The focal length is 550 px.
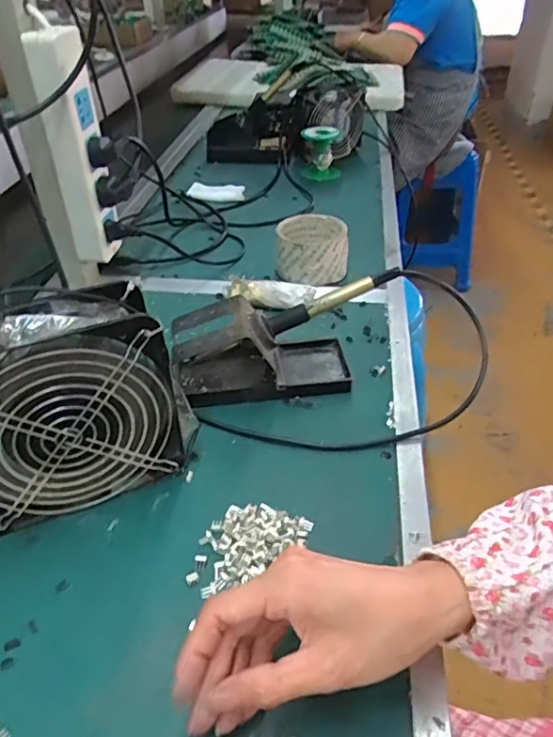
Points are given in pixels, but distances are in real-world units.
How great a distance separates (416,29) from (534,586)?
1.66 meters

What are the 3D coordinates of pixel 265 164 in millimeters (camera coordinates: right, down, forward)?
(-19, -368, 995)

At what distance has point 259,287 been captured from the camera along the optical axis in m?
0.61

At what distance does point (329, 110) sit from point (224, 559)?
0.84m

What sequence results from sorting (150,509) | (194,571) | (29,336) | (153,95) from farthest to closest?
(153,95) > (150,509) > (194,571) > (29,336)

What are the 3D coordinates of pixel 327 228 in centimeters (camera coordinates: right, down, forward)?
(6.3, -17.2, 68.1)

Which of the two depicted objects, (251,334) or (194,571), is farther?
(251,334)

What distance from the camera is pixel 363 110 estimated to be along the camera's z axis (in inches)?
39.37

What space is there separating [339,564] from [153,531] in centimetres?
16.1

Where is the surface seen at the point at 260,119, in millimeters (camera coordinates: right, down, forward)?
(-31, -464, 1030)

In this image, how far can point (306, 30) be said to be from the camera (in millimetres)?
1742

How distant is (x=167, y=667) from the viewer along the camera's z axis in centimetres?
32.6

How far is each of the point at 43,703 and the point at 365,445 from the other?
0.28 metres

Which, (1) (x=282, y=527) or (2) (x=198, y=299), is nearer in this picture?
(1) (x=282, y=527)

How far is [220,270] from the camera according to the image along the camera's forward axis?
2.253ft

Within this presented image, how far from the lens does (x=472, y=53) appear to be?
1785mm

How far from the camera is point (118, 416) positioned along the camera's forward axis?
0.38 metres

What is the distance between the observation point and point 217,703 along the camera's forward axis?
26.8 centimetres

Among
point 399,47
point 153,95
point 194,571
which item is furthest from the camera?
point 399,47

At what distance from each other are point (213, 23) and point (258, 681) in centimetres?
238.9

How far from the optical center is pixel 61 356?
33.8 cm

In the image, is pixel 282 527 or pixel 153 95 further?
pixel 153 95

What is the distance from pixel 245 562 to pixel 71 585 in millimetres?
115
